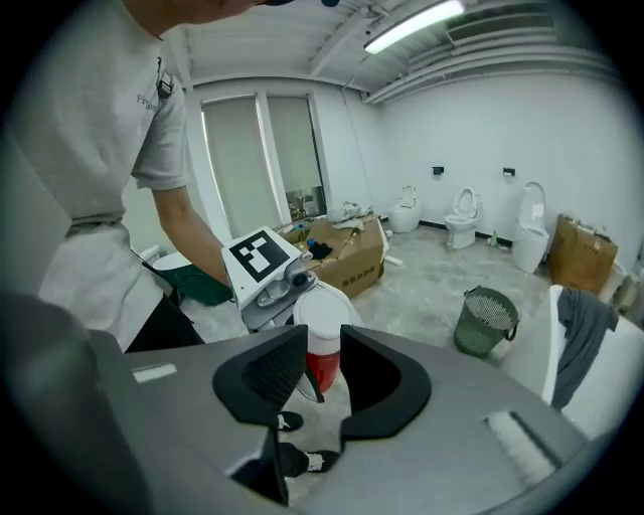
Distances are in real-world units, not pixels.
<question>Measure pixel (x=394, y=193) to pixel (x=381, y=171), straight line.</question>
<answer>about 54 cm</answer>
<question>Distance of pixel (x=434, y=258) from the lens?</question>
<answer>about 162 cm</answer>
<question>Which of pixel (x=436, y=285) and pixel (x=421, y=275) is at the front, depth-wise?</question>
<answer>pixel (x=436, y=285)</answer>
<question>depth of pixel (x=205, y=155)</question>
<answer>about 154 cm</answer>
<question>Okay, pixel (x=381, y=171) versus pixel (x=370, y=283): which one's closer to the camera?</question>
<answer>pixel (x=370, y=283)</answer>
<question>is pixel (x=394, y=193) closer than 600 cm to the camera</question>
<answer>yes</answer>
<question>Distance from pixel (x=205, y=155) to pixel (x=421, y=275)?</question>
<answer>about 300 cm</answer>
